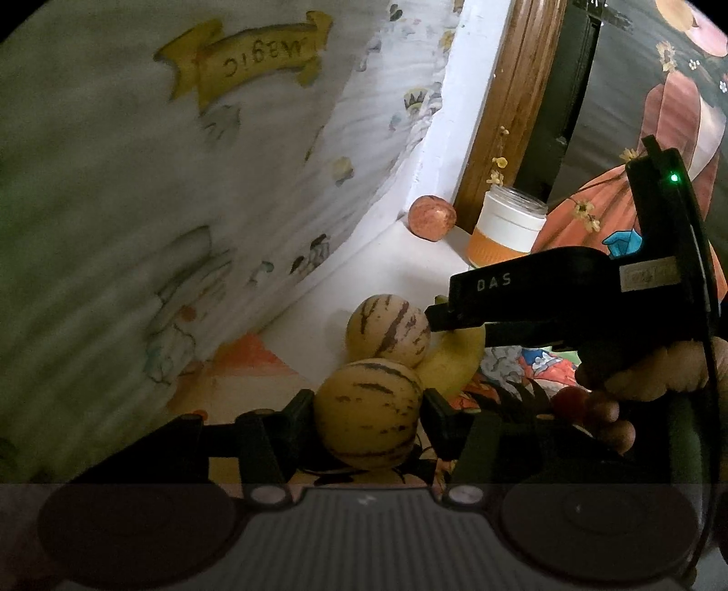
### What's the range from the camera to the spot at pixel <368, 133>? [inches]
Depth: 7.5 in.

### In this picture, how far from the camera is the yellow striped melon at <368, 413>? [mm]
The depth is 127 mm.

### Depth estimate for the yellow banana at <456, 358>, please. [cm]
Roughly 20.0 cm from the viewpoint.

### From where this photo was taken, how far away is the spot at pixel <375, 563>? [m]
0.041 m from the camera.

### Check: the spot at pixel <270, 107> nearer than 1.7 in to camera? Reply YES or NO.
NO

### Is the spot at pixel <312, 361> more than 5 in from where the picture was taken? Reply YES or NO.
YES

